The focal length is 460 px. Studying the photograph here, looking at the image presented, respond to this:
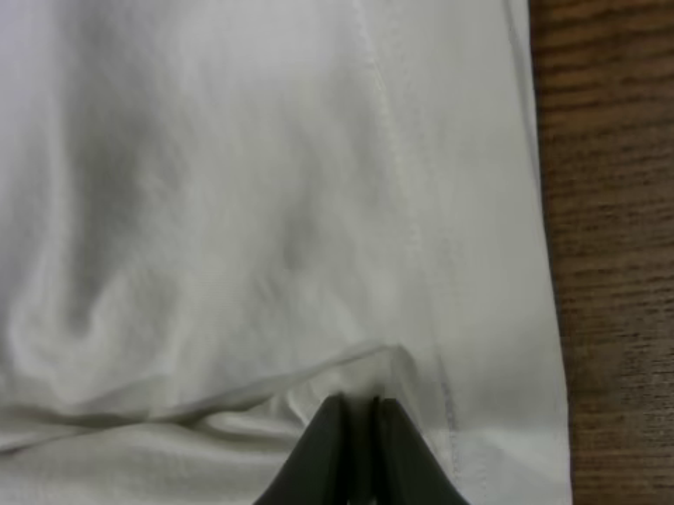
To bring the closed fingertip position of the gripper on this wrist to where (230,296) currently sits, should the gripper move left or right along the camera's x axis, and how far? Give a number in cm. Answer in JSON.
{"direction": "left", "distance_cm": 3.0}

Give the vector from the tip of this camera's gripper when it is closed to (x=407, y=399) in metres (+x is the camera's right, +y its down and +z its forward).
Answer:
(0.009, -0.002, 0.004)

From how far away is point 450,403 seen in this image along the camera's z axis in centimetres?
9.8

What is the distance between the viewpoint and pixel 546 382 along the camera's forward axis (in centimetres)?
9.3

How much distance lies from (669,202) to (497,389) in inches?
1.96

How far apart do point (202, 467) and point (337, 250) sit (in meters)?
0.066

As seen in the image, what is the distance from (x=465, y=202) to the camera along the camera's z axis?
0.288ft

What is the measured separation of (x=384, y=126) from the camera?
0.287 ft

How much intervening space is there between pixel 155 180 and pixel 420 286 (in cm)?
6.1

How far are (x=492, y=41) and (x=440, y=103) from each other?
14mm

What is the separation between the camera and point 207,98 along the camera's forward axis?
0.094 meters

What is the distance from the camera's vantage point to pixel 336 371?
101 mm

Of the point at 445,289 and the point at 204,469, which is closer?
the point at 445,289

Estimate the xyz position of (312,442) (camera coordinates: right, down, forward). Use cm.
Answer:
(-0.4, 3.0, 7.1)

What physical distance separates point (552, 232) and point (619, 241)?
1.3 cm

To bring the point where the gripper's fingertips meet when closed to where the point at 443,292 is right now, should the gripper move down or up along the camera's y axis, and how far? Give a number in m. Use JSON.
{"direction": "up", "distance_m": 0.026}

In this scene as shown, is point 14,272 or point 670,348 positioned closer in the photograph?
point 670,348

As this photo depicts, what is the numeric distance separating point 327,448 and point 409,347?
0.110ft

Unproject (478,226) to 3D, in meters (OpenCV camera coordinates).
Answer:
(0.028, -0.005, 0.088)

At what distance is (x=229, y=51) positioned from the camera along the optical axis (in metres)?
0.091

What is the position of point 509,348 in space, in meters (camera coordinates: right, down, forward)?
(0.036, 0.020, 0.093)

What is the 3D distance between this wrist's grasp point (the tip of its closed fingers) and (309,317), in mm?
24

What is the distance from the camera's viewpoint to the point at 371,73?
85 millimetres

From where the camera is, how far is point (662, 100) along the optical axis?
7.7 centimetres

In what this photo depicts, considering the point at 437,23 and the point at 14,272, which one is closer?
the point at 437,23
